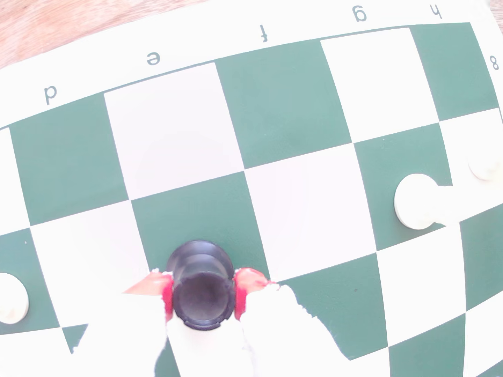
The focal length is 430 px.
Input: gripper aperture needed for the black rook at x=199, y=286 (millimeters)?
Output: 16 millimeters
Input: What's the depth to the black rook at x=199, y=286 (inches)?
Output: 4.3 inches
